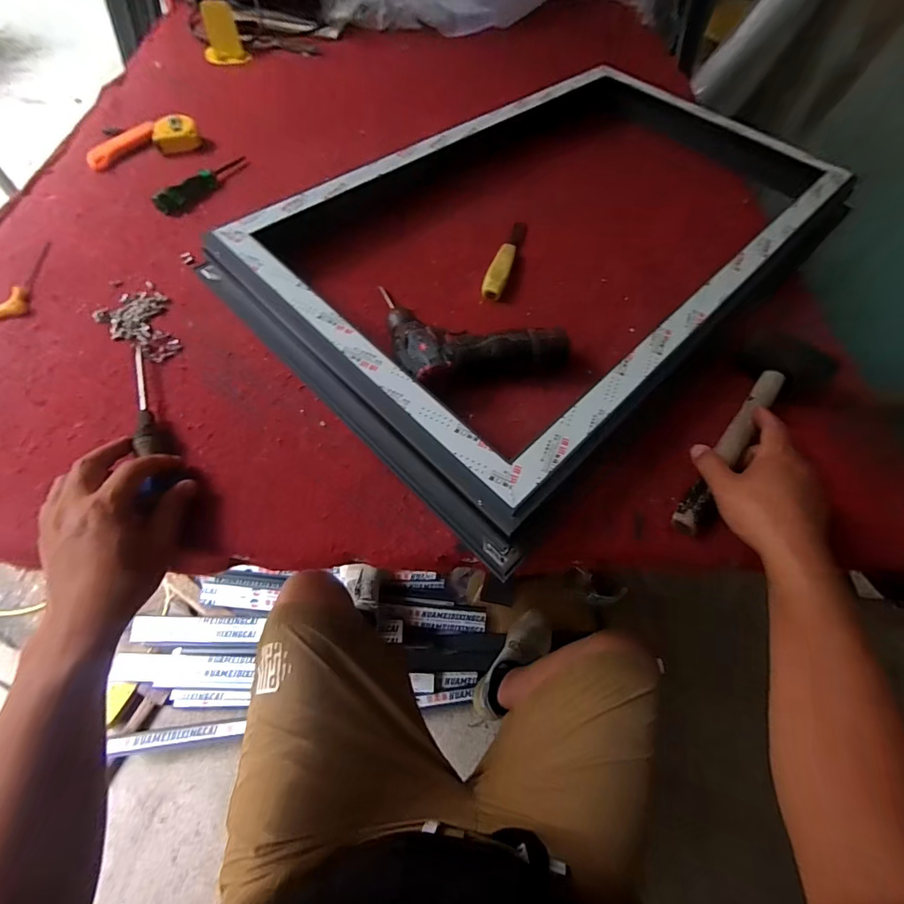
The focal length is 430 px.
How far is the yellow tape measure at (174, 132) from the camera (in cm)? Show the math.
Edge pixels: (151, 139), (202, 139)
True size parallel to the image plane ≈ 8.8 cm
Size in the image = 202 − 151 = 51 px
Depth = focal length × true size / size in the image = 430 × 8.8 / 51 = 74.2 cm
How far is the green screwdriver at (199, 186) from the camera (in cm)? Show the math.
Edge pixels: (154, 206), (246, 161)
True size parallel to the image plane ≈ 16.6 cm
Size in the image = √((246 − 154)² + (206 − 161)²) = 102 px
Depth = focal length × true size / size in the image = 430 × 16.6 / 102 = 70.0 cm
